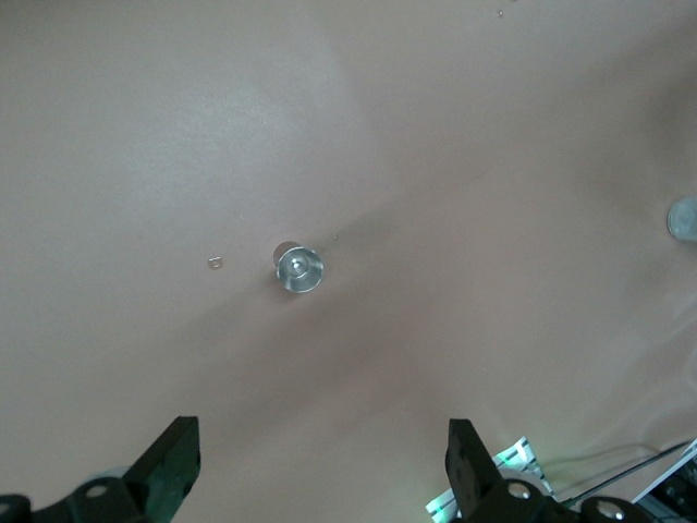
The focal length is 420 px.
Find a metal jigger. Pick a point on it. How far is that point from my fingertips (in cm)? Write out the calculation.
Where the fingertips would meet: pixel (326, 425), depth ≈ 16.4 cm
Metal jigger: pixel (301, 267), depth ≈ 44.6 cm
Ahead = object depth - fingertip depth = 44.6 - 16.4 = 28.2 cm
Right of the fingertips ≈ -4.4 cm
Down from the fingertips ≈ -6.1 cm
Total distance = √(ahead² + right² + down²) = √(28.2² + (-4.4)² + (-6.1)²) = 29.2 cm
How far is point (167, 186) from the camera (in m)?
0.50
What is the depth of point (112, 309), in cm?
50.4
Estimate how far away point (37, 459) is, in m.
0.50
